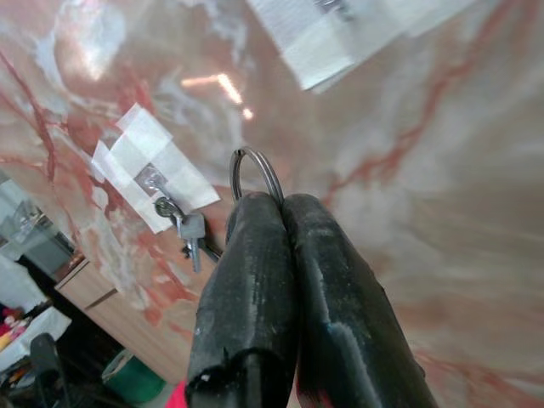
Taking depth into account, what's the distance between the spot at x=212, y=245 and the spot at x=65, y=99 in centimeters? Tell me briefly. 19 cm or so.
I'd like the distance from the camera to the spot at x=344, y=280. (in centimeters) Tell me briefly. Roughly 6 cm.
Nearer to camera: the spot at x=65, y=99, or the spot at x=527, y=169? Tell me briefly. The spot at x=527, y=169.
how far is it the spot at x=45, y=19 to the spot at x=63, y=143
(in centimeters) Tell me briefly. Best guess: 11 cm.
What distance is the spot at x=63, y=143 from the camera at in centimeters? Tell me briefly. Roughly 35 cm from the viewpoint.
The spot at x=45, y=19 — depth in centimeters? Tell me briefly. Maybe 28 cm.
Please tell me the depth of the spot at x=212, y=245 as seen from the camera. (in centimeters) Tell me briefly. About 32 cm.
